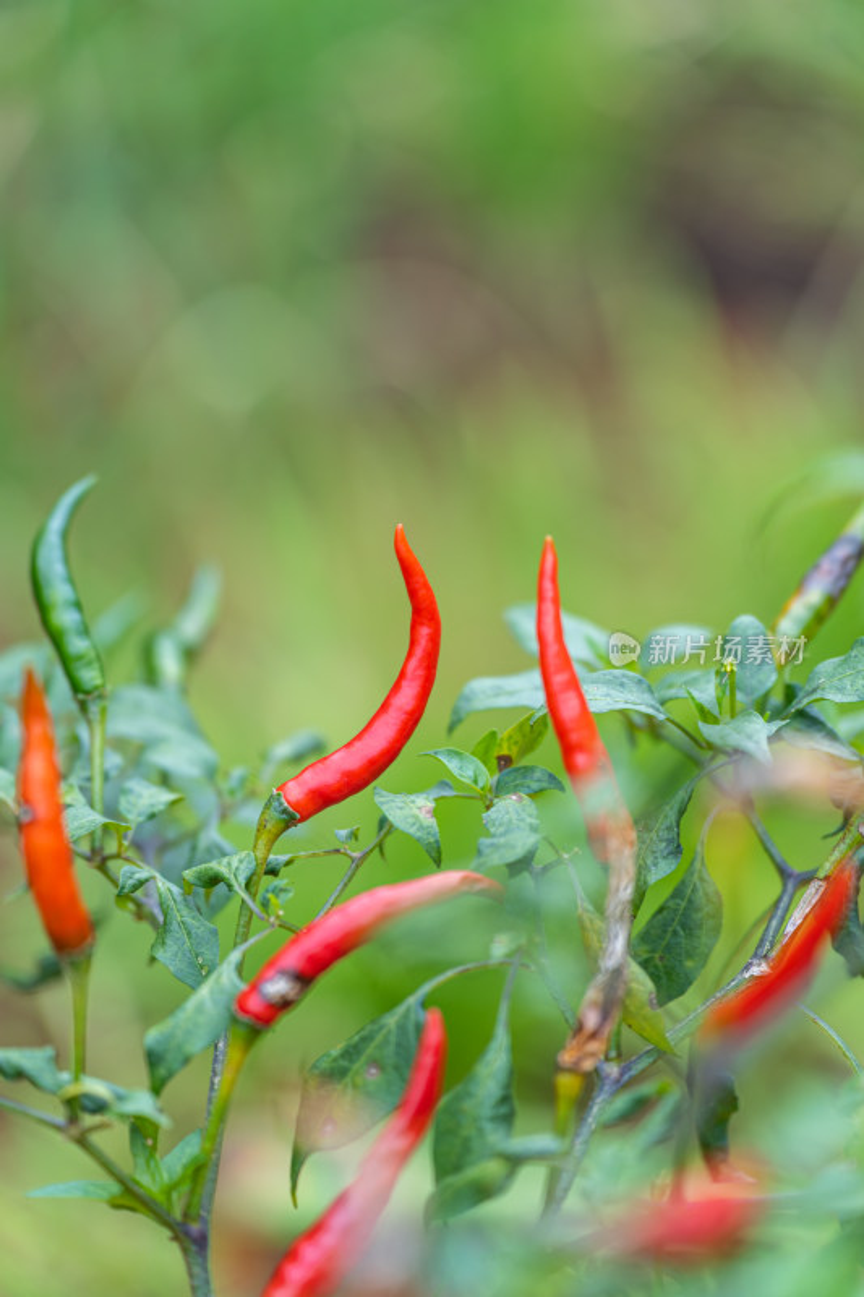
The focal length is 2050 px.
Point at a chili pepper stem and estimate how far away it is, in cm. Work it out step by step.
Location: (219, 1112)
Edge pixels: (188, 1219), (243, 1027)
Apparent span = sqrt((243 - 188)^2 + (1219 - 1027)^2) = 200 px
Real span ≈ 2.7 cm
Distance = focal length * real span / apparent span = 2050 * 2.7 / 200 = 27.7 cm
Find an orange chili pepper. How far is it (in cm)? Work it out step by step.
Location: (47, 829)
Edge pixels: (28, 670), (67, 955)
Apparent span = sqrt((67 - 28)^2 + (955 - 670)^2) = 288 px
Real span ≈ 3.8 cm
Distance = focal length * real span / apparent span = 2050 * 3.8 / 288 = 27.0 cm
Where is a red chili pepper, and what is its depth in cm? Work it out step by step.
Location: (378, 728)
Edge pixels: (271, 845), (436, 605)
Apparent span = sqrt((436 - 271)^2 + (845 - 605)^2) = 291 px
Real span ≈ 4.4 cm
Distance = focal length * real span / apparent span = 2050 * 4.4 / 291 = 31.0 cm
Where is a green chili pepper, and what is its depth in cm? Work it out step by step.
Location: (65, 600)
Edge pixels: (60, 496), (85, 712)
Apparent span = sqrt((85 - 60)^2 + (712 - 496)^2) = 217 px
Real span ≈ 3.7 cm
Distance = focal length * real span / apparent span = 2050 * 3.7 / 217 = 35.0 cm
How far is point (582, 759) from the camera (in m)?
0.289
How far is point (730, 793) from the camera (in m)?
0.307
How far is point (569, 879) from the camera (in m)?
0.294
